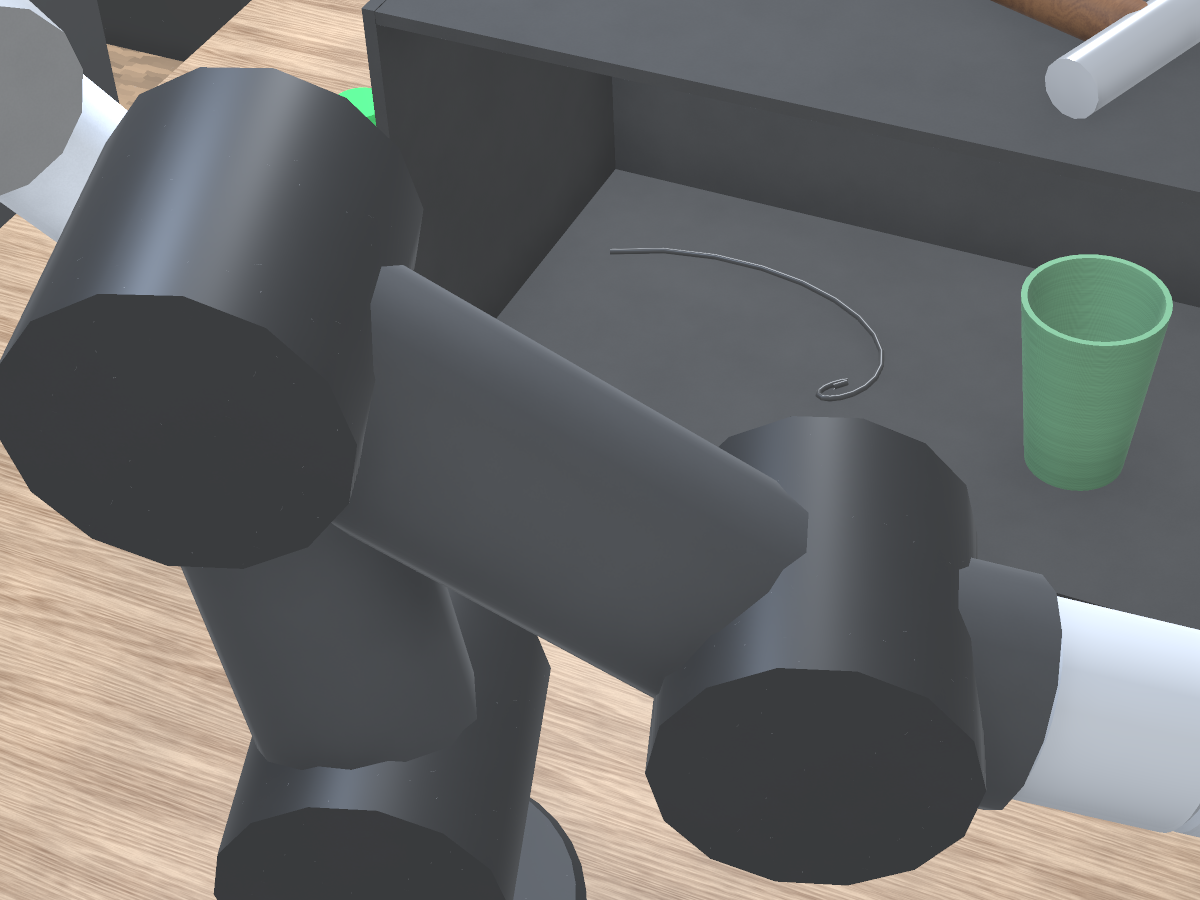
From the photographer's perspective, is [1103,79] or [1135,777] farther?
[1103,79]

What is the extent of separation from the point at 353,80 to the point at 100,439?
2.611ft

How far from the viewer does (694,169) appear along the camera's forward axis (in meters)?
1.276

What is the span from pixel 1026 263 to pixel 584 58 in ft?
1.207

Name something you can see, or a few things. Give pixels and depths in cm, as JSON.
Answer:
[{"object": "cup", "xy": [1084, 376], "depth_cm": 101.9}]

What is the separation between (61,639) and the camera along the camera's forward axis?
103.7 cm

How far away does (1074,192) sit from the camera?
1.171m

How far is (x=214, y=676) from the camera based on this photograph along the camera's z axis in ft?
3.332

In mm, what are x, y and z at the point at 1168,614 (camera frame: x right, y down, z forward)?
(265, 77, 1013)

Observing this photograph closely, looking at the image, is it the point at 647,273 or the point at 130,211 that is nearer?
the point at 130,211

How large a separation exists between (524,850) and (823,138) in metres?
0.500

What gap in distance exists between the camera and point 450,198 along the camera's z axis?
110.6 centimetres

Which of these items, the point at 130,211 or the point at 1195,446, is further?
the point at 1195,446

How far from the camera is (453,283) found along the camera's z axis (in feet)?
3.727

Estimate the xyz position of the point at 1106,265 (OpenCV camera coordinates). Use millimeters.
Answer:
(246, -90, 1053)

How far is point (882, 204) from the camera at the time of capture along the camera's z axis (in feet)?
4.042

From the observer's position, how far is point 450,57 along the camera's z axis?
106.5 cm

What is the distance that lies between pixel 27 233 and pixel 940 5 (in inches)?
23.21
